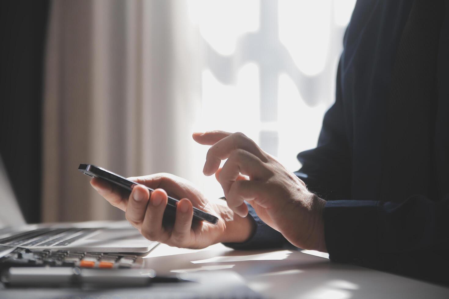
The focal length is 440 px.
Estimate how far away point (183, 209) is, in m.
0.433
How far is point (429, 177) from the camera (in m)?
0.516
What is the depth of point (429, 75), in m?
0.535
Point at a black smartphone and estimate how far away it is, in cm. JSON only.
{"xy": [129, 187], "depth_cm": 43.5}
